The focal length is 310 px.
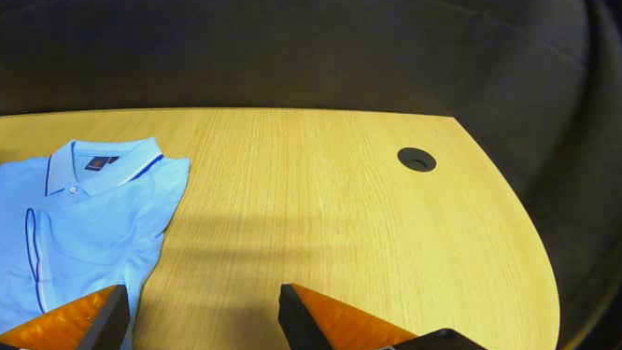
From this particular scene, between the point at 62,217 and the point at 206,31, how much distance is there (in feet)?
1.054

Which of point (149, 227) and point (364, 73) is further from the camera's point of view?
point (364, 73)

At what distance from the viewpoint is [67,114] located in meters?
0.431

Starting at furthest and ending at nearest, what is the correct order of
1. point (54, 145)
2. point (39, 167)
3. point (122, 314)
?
point (54, 145)
point (39, 167)
point (122, 314)

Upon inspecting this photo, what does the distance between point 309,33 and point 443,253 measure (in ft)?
1.092

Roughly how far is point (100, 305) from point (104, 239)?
0.166m

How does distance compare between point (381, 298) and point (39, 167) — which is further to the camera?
point (39, 167)

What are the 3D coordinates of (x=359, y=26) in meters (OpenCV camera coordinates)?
(0.080, -0.215, 0.354)

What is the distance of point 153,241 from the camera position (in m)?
0.236

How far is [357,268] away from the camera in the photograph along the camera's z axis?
255mm

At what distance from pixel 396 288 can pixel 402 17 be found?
1.171 ft

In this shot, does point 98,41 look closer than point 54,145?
Yes

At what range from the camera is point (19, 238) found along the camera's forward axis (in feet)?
0.635

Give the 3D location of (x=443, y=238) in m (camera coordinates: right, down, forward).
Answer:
(0.146, 0.074, 0.293)

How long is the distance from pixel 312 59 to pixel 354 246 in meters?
0.286

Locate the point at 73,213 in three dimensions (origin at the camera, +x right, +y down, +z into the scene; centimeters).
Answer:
(-24.7, 5.2, 24.2)

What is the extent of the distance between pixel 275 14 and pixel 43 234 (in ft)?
1.310

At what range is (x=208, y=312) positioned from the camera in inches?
7.87

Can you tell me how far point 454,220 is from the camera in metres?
0.315

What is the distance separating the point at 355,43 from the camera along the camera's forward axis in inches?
14.87

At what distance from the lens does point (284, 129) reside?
1.434ft

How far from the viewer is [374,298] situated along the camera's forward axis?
0.231 metres

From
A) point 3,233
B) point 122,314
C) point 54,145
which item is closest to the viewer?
point 122,314
